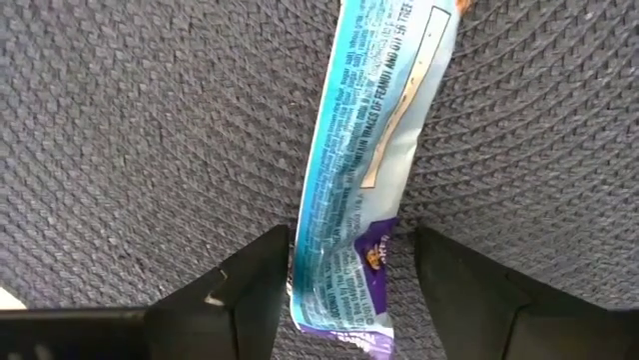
- wrist camera vertical offset from the gripper axis to the blue wrapped granola bar
- up: 2.8 centimeters
- Range to the blue wrapped granola bar?
- 9.1 centimeters
